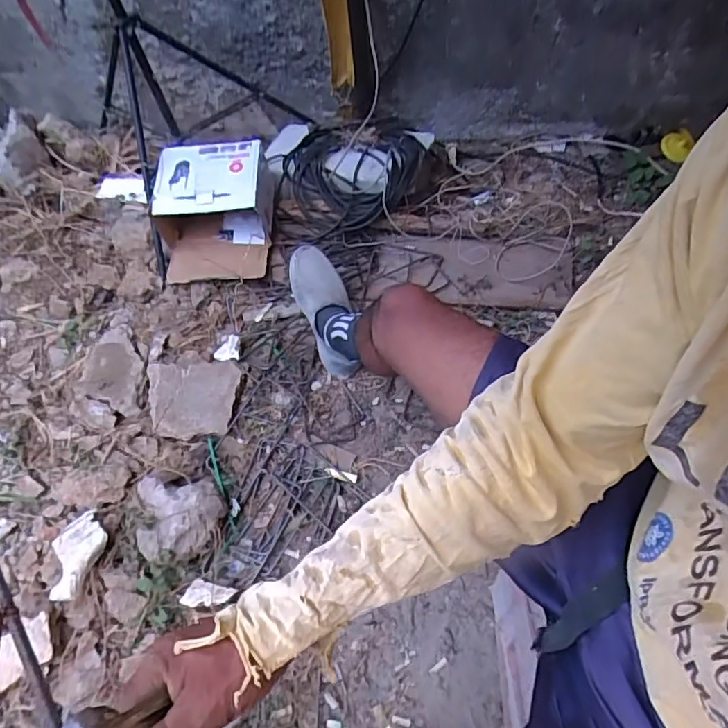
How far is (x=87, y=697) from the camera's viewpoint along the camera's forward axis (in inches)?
29.60

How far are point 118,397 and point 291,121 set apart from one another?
0.85 meters

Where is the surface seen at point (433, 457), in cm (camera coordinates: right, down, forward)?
(5.1, 6.9, 38.8)

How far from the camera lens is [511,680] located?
2.374 feet

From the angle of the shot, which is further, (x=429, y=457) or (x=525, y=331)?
(x=525, y=331)

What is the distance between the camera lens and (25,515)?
876mm

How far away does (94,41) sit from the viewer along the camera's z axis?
4.017ft

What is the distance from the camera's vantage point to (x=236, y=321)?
1.10m

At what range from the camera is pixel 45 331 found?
3.476 ft

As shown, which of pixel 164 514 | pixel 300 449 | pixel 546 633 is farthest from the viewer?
pixel 300 449

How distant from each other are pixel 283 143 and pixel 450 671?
1.19 metres

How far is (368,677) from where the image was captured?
2.487ft

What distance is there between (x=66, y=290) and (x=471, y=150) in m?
1.05

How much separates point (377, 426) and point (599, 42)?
1086 mm

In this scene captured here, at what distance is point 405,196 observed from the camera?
1231mm

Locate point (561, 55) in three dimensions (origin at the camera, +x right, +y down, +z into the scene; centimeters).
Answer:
(48.9, -76.3, 130.0)

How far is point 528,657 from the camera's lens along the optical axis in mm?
631

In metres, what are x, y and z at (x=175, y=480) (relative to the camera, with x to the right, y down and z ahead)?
(-0.321, 0.199, 0.899)

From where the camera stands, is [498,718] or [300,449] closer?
[498,718]

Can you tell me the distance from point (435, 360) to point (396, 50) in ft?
3.58

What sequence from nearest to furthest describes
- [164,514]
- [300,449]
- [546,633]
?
1. [546,633]
2. [164,514]
3. [300,449]

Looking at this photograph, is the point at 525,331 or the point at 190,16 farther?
the point at 190,16

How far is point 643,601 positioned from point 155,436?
33.18 inches
